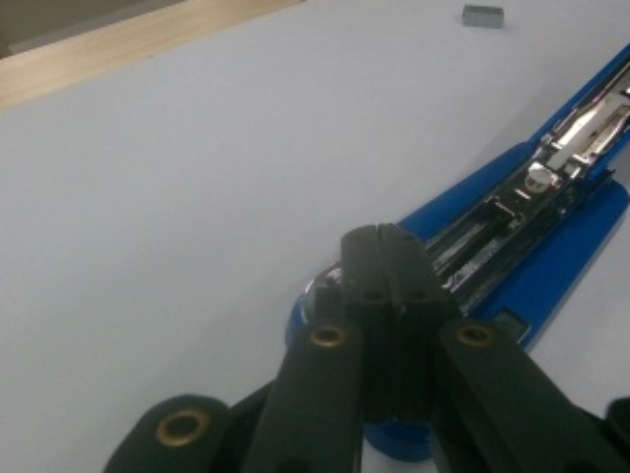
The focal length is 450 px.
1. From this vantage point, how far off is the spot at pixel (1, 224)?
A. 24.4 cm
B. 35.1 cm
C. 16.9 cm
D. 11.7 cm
C
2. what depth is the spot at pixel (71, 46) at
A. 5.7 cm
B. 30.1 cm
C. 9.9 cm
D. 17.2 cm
B
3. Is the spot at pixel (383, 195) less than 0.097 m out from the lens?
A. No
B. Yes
A
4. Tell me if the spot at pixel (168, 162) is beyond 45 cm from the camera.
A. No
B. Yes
A
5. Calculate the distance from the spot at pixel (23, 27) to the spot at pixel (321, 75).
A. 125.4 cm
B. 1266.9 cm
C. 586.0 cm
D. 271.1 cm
A
